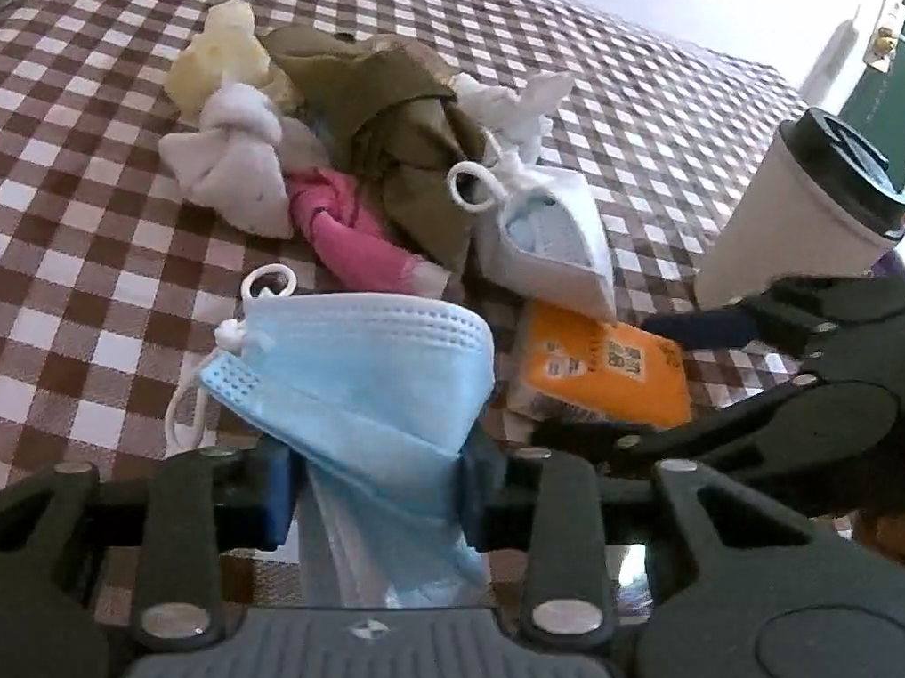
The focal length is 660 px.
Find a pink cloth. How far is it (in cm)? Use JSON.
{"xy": [351, 233], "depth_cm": 23.4}
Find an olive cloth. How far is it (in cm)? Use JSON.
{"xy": [395, 108], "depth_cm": 24.4}
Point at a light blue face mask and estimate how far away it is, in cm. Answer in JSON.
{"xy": [368, 367], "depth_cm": 13.2}
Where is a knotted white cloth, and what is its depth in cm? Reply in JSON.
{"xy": [235, 153], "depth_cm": 22.5}
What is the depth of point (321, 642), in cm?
5.6
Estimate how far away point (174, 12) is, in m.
0.364
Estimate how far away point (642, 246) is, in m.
0.342
